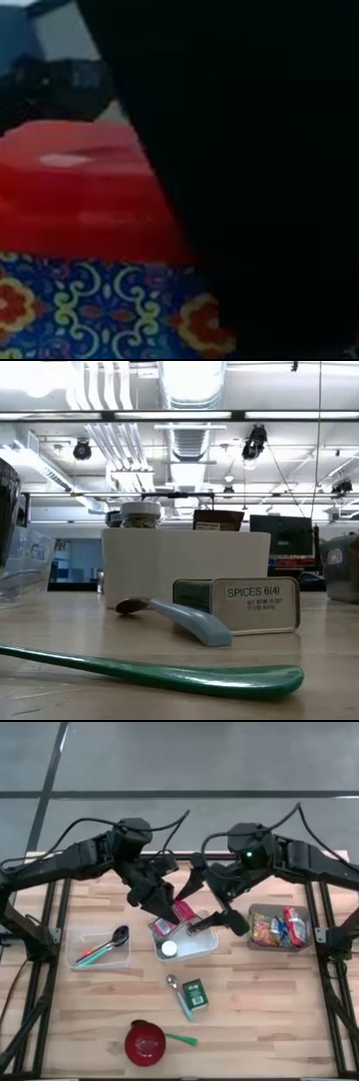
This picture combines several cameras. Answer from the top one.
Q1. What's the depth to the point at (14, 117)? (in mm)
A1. 862

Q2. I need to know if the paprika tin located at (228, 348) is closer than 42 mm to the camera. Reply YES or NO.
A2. NO

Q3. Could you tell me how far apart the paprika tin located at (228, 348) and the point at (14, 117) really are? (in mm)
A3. 821

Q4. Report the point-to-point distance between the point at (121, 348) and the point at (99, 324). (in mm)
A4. 3

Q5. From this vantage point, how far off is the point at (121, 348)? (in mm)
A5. 71

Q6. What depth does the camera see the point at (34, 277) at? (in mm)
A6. 70

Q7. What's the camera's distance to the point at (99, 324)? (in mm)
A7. 71

